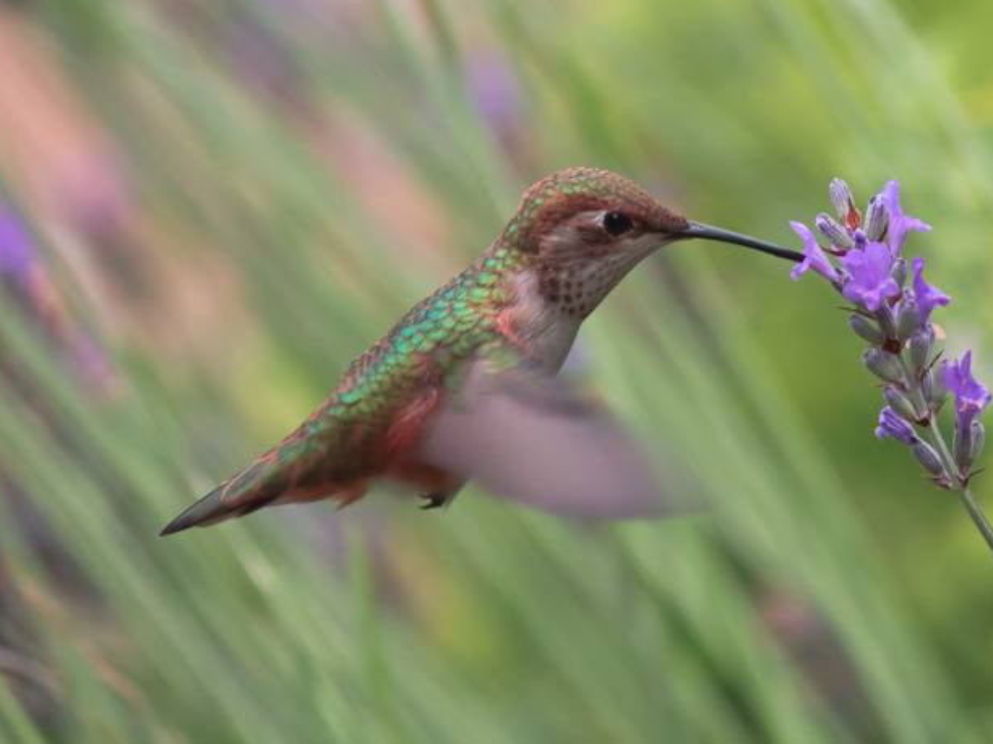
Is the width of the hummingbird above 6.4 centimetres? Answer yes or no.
No
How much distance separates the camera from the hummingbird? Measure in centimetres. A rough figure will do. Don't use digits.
Twenty-three centimetres
